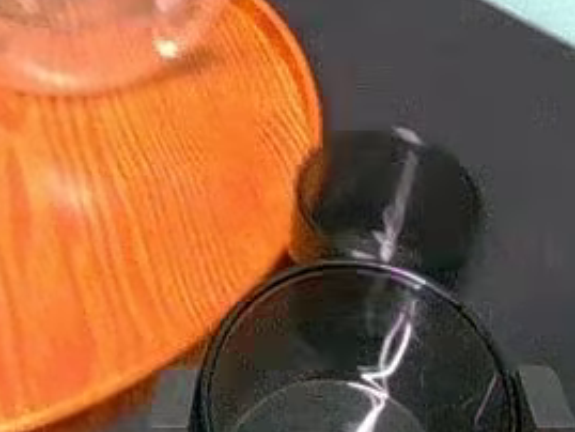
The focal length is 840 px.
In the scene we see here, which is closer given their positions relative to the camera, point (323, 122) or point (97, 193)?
point (97, 193)

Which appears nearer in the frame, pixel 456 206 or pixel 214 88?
pixel 456 206

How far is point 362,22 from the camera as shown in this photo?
45.8 centimetres

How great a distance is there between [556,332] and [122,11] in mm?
221

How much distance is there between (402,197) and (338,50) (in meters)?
0.138

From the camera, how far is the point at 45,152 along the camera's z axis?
1.205 feet

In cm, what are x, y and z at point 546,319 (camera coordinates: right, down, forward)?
(10.1, 4.0, 32.8)

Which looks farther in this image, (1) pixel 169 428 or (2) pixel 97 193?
(2) pixel 97 193

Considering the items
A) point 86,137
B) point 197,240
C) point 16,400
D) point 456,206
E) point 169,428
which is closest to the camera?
point 169,428

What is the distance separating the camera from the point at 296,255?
12.06 inches

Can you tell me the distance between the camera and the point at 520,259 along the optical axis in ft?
1.141

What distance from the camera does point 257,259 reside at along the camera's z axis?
33.3 centimetres

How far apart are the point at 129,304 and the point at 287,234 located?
6.8 centimetres

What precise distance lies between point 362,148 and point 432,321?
0.125 metres

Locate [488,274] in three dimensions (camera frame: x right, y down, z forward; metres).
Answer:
(0.082, 0.024, 0.341)

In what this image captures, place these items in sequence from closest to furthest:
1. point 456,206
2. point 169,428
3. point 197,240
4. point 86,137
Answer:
point 169,428 < point 456,206 < point 197,240 < point 86,137

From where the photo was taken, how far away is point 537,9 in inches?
18.53

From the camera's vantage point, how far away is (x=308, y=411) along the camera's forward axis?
0.703 feet

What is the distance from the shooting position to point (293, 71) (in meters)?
0.408

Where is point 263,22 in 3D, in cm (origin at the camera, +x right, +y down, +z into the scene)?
(-1.2, -10.0, 43.0)

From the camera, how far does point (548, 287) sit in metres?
0.339

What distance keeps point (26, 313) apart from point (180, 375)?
0.150 meters

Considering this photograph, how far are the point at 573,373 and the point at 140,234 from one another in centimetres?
17.4
